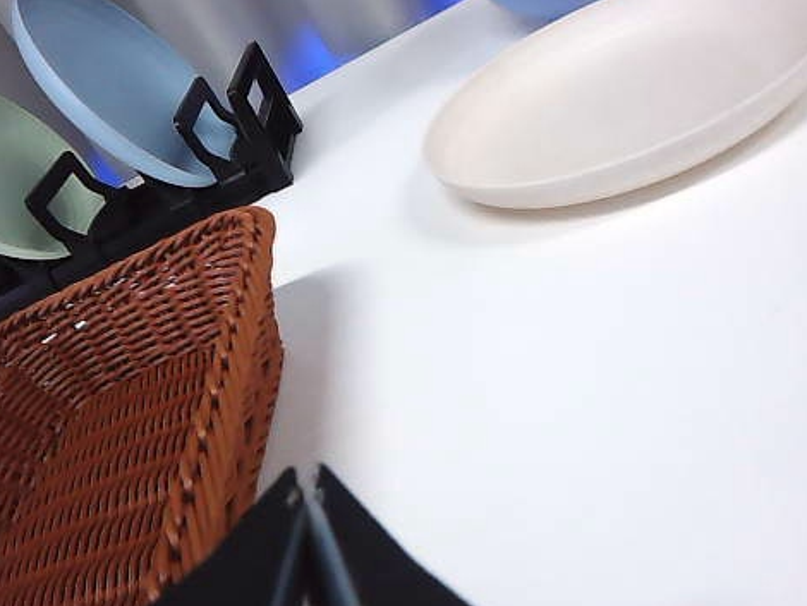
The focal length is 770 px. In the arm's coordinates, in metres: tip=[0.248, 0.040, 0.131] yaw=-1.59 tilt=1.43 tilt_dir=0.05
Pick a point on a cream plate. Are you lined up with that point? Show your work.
Cream plate: at (637, 79)
Spot straight below the gripper: below the image
Gap right in the image: about 0.162 m
Gap up in the image: about 0.338 m
Image right, in the arm's axes = (cos(yaw), sin(yaw)) = (cos(-1.59), sin(-1.59)) = (-0.019, -1.000)
Image up, in the arm's axes = (-sin(yaw), cos(yaw)) = (1.000, -0.019)
Move = gap right * image right + gap up * image up = 0.162 * (-0.019, -1.000) + 0.338 * (1.000, -0.019) = (0.335, -0.168) m
Target = tip + move = (0.248, 0.040) + (0.335, -0.168) = (0.583, -0.128) m
Length of the move = sqrt(0.335^2 + (-0.168)^2) = 0.375 m
Lined up (within 0.02 m)? 0.375 >= 0.02, so no
